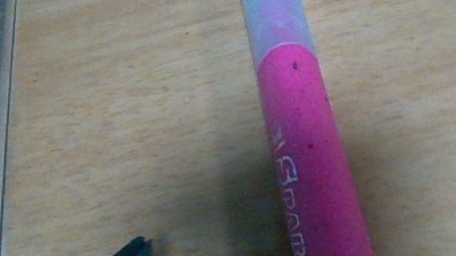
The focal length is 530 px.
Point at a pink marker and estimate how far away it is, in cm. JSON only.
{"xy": [317, 227], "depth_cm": 10.1}
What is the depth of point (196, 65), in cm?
14.2
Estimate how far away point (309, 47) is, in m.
0.127
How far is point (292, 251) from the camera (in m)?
0.105
